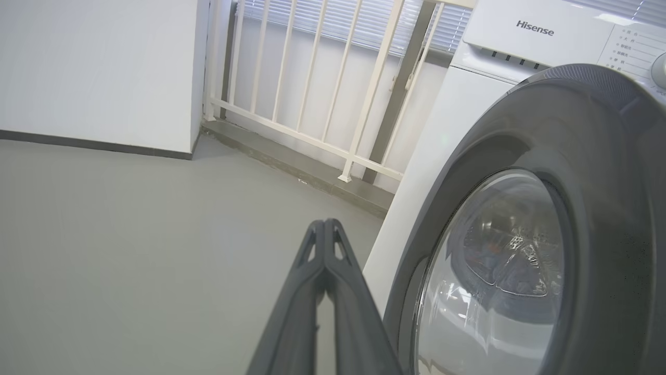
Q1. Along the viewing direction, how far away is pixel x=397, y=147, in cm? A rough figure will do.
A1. Approximately 119 cm.

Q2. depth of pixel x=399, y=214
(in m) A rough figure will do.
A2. Maybe 0.51 m.

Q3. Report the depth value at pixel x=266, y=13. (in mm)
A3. Roughly 1187 mm from the viewpoint.

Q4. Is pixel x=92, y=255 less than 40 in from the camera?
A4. Yes

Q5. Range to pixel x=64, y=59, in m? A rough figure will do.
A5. Approximately 0.96 m.

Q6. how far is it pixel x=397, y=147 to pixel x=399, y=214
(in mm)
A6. Straight line: 733 mm.

